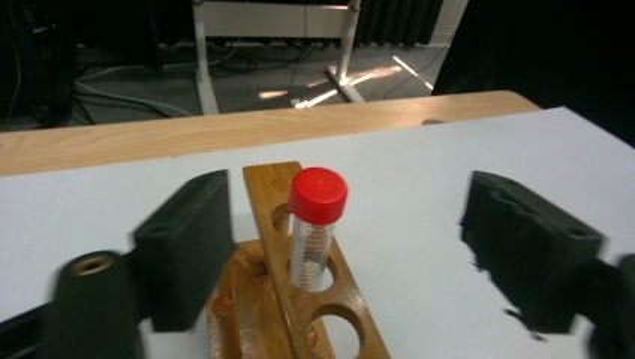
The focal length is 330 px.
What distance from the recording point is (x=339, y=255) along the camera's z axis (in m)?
0.15

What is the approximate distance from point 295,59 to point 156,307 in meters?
2.10

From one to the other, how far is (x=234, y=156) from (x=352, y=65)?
6.155 feet

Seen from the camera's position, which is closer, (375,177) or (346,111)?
(375,177)

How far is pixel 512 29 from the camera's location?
49.37 inches

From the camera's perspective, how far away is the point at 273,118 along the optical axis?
16.58 inches

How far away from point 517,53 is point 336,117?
118.5 cm

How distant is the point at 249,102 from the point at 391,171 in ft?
4.39

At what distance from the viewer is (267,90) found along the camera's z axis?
5.509 ft

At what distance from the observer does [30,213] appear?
244 mm

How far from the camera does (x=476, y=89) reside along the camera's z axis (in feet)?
4.74

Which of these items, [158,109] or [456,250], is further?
[158,109]

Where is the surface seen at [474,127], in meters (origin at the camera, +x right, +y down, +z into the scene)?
(0.212, -0.071, 0.439)

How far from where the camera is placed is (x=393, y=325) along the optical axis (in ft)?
0.72

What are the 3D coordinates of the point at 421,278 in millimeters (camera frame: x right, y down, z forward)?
(80, 77, 251)

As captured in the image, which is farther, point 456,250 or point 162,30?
point 162,30

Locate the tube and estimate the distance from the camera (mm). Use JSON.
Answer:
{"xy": [315, 225], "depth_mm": 118}

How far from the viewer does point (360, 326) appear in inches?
5.16
